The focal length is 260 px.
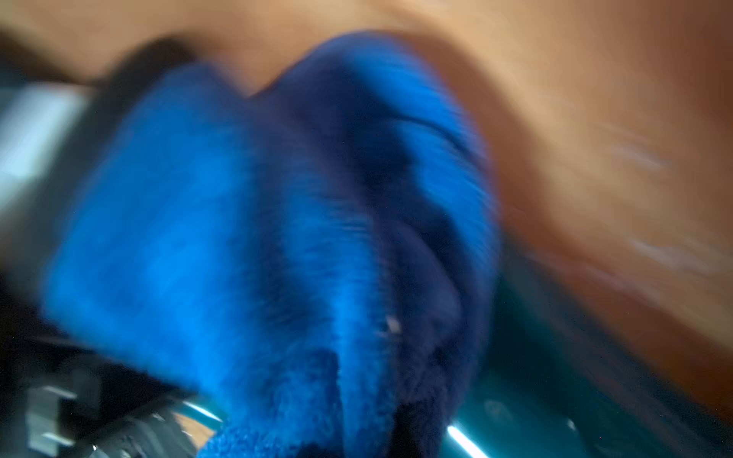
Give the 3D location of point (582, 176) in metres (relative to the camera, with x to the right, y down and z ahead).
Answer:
(0.079, -0.017, 0.092)

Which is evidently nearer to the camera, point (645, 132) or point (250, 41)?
point (645, 132)

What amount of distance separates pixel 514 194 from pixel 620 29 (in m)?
0.058

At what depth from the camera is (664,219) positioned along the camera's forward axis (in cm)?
8.6

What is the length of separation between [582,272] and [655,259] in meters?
0.021

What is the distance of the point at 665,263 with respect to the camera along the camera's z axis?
0.288 feet

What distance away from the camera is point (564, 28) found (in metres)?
0.088

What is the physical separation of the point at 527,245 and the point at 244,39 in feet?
0.504

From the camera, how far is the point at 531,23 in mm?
90

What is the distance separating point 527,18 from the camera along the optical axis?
9.0 centimetres

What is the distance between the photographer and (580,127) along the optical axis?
9.0cm

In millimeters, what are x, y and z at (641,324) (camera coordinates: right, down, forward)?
(101, 33, 92)

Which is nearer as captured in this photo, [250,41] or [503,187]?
[503,187]

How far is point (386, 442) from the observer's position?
69 mm

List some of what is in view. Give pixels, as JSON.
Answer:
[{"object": "fuzzy blue cloth", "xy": [257, 237]}]

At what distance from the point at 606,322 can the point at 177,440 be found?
290 millimetres

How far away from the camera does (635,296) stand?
92mm
